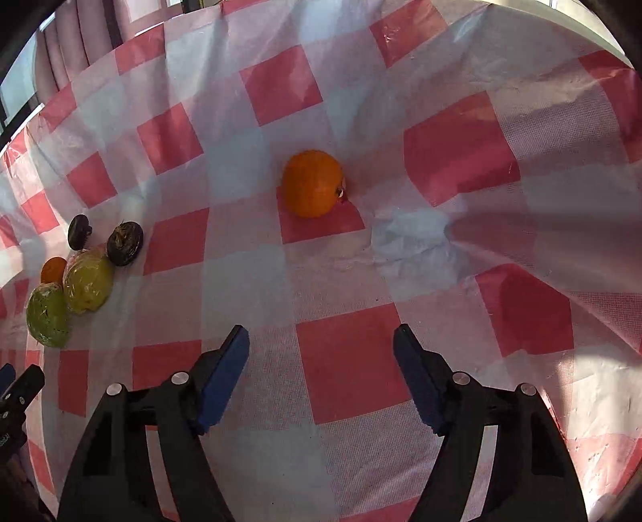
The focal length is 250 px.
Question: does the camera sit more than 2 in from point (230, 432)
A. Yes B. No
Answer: A.

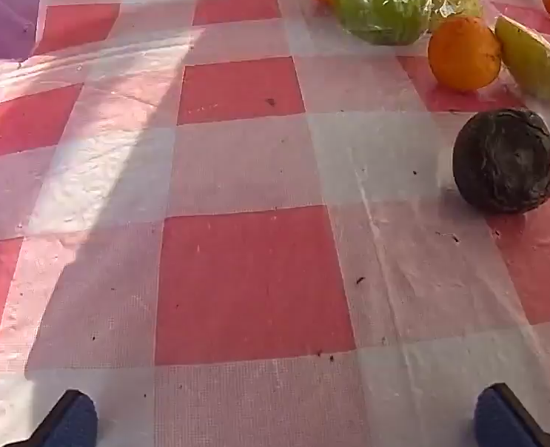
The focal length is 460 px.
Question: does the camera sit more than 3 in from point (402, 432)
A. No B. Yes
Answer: B.

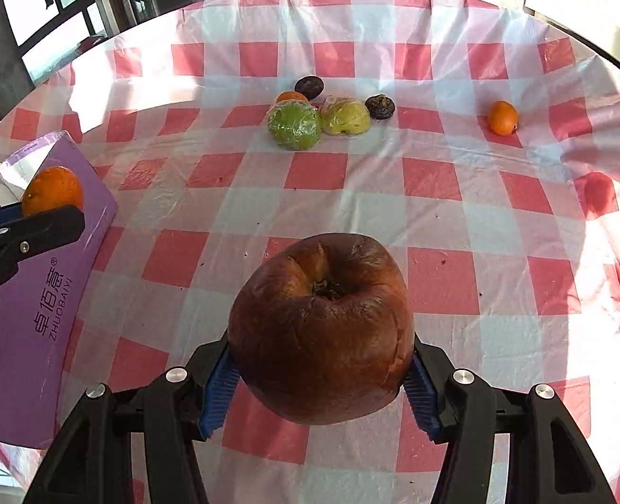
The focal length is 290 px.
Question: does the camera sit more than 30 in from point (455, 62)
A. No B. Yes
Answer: A.

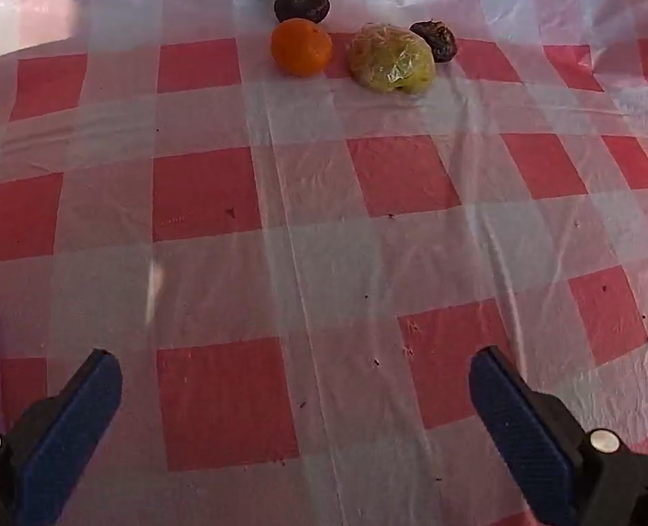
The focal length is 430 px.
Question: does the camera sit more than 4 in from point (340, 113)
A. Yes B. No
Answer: A.

